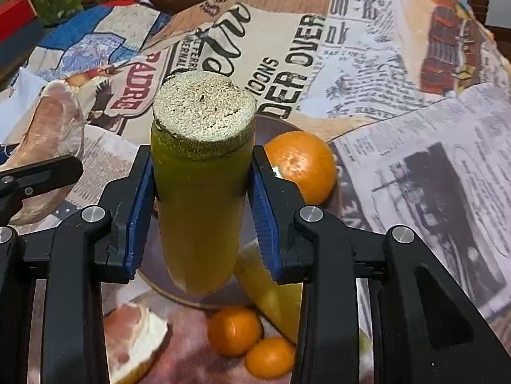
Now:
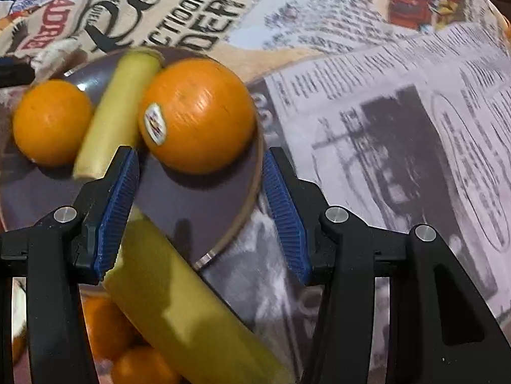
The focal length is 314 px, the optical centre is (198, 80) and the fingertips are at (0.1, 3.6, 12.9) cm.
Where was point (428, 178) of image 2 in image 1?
[451, 208]
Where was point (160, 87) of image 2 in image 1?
[275, 153]
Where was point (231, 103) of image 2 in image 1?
[324, 163]
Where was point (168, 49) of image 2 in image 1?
[258, 119]
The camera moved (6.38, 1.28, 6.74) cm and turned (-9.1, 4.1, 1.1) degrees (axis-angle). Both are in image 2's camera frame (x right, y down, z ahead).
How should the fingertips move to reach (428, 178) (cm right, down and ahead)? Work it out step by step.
In image 1: (451, 208)
Lens distortion: too large to triangulate
Depth by eye ≈ 15.4 cm
Right of the camera ≈ 14.8 cm
Down from the camera ≈ 6.3 cm
From the fingertips = (right, down, depth) - fingertips = (14.8, 6.3, 15.4) - (0.1, 3.6, 12.9) = (14.7, 2.7, 2.5) cm
Is that point where the fingertips would close? no
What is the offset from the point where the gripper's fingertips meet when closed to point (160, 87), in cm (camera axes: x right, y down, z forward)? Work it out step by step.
In image 1: (275, 153)
Lens distortion: small
With the camera's turn undone = (275, 153) rotated by (9.1, -4.1, -1.1) degrees = (251, 100)
Disparity in x = 251 - 160 = 91 px
Pixels from centre = 251 - 198 = 53 px
Depth = (focal length · move right - pixels from centre · move ahead) / disparity = (314 · 6.38 - 53 · 6.74) / 91 = (2003.32 - 357.22) / 91 = 1646.1 / 91 = 18.1 cm
Right of the camera = (x - centre x) · depth / focal length = (160 - 198) · 18.1 / 314 = -2.2 cm
Down from the camera = (y - centre y) · depth / focal length = (87 - 80) · 18.1 / 314 = 0.4 cm
From the fingertips = (right, down, depth) - fingertips = (-2.2, 0.4, 18.1) - (0.1, 3.6, 12.9) = (-2.3, -3.2, 5.2) cm
Is that point where the fingertips would close? no
